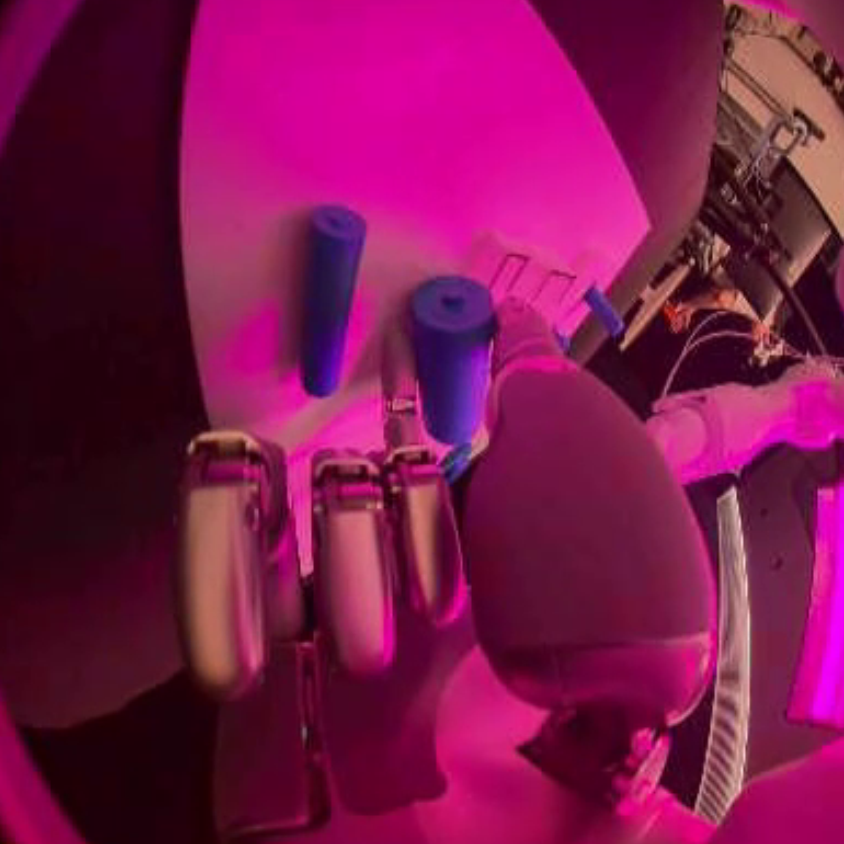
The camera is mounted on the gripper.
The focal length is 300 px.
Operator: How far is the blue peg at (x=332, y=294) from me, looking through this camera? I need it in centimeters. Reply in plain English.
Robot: The blue peg at (x=332, y=294) is at a depth of 7.4 centimeters.
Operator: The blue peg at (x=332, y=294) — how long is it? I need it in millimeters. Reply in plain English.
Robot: In real life, the blue peg at (x=332, y=294) is about 53 millimeters long.
